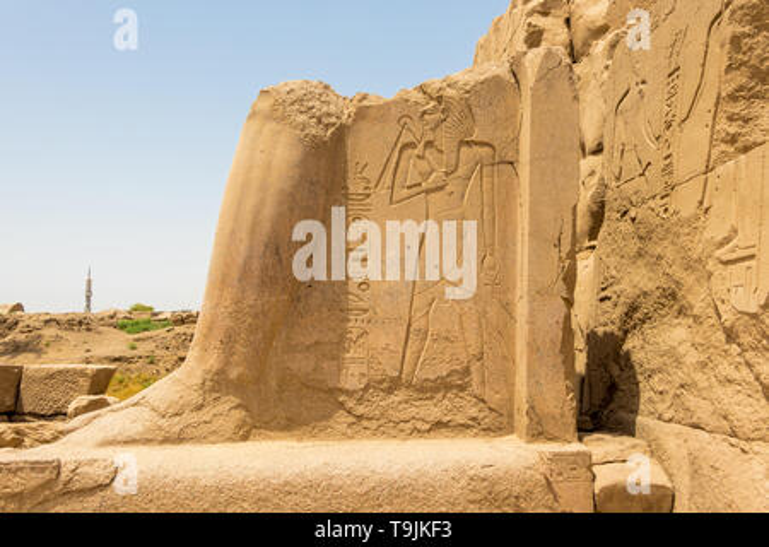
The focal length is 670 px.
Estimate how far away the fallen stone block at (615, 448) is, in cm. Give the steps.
Opposite edges: (587, 449), (648, 445)
Real span ≈ 31.3 cm
Span in pixels = √((648 − 587)² + (449 − 445)²) = 61 px
Depth = focal length × real span / span in pixels = 670 × 31.3 / 61 = 343.8 cm
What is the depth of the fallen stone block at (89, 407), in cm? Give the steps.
Opposite edges: (66, 415), (118, 398)
Real span ≈ 35.1 cm
Span in pixels = √((118 − 66)² + (415 − 398)²) = 55 px
Depth = focal length × real span / span in pixels = 670 × 35.1 / 55 = 427.6 cm
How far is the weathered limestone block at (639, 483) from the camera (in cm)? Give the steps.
Opposite edges: (594, 488), (672, 487)
Real span ≈ 38.2 cm
Span in pixels = √((672 − 594)² + (488 − 487)²) = 78 px
Depth = focal length × real span / span in pixels = 670 × 38.2 / 78 = 328.1 cm
